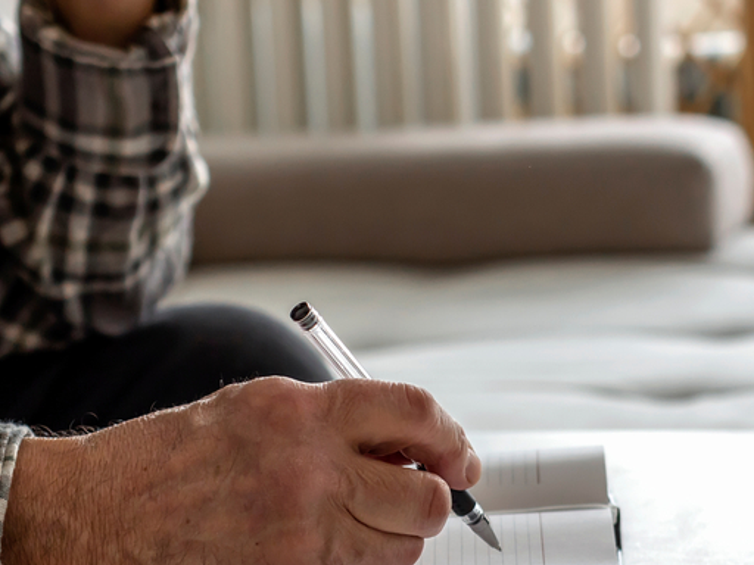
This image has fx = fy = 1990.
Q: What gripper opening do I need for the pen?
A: Approximately 0.9 cm.
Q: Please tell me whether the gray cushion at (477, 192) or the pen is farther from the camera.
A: The gray cushion.
